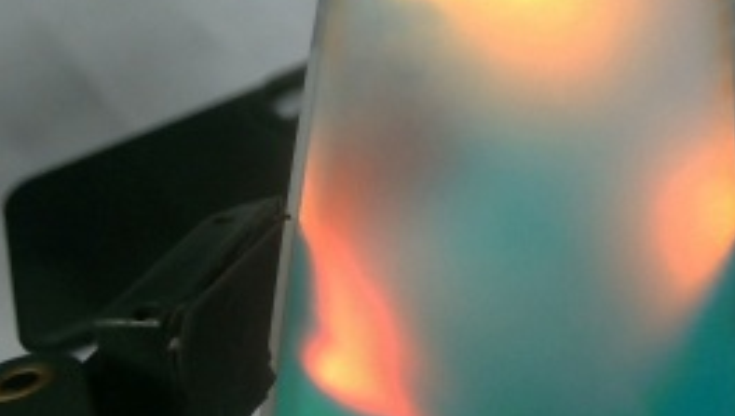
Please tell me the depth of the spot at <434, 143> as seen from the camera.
8.6 centimeters

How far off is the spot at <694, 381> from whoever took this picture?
7.3 centimeters

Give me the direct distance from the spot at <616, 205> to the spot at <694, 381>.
2.5 centimeters

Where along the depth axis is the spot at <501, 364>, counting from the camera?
7.7 centimeters

